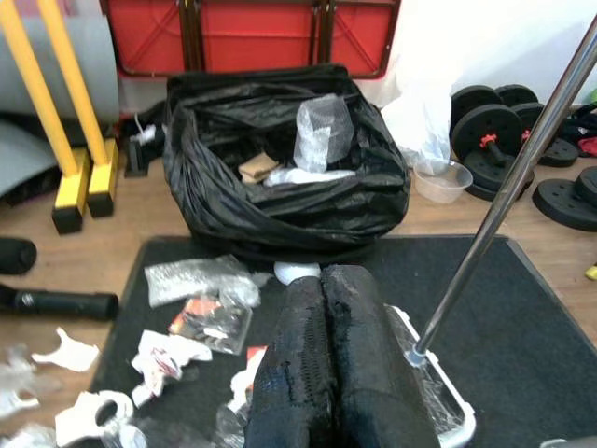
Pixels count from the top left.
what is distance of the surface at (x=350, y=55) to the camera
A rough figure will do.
approximately 117 centimetres

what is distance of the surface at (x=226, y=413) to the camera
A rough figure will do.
approximately 58 centimetres

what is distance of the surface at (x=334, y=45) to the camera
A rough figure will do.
approximately 115 centimetres

